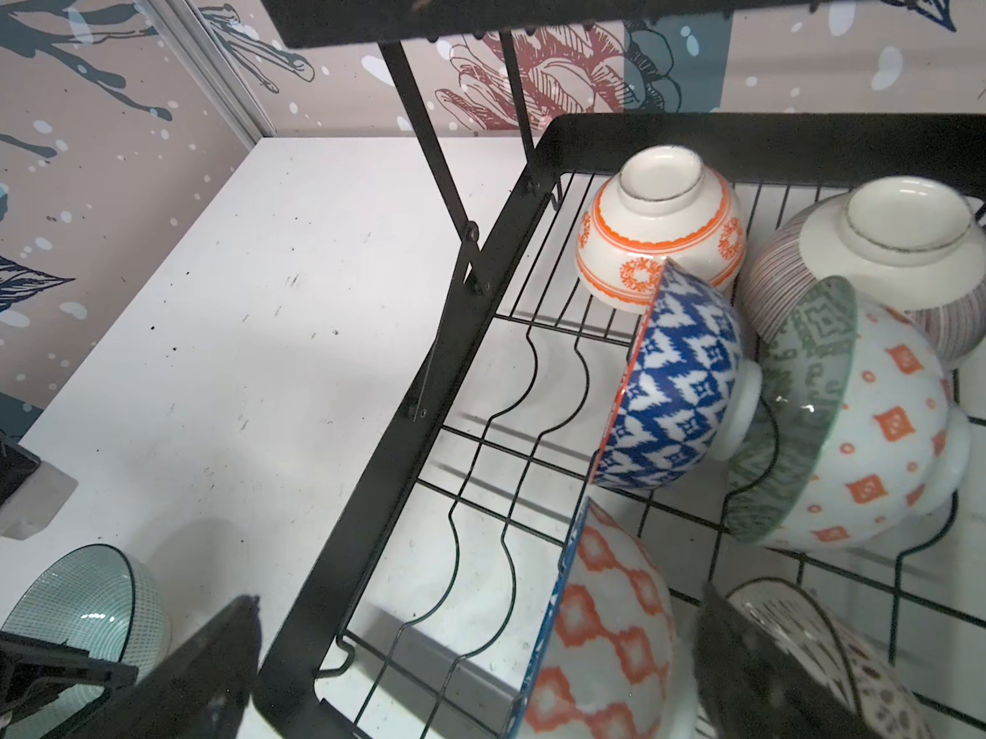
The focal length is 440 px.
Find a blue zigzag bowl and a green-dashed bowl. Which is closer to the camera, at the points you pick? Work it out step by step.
Blue zigzag bowl: pixel (690, 392), depth ~ 17.6 cm
Green-dashed bowl: pixel (90, 604), depth ~ 30.6 cm
Comparison: 17.6 < 30.6
Answer: blue zigzag bowl
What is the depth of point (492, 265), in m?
0.31
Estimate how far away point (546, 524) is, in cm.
26.8
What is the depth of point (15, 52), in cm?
45.8
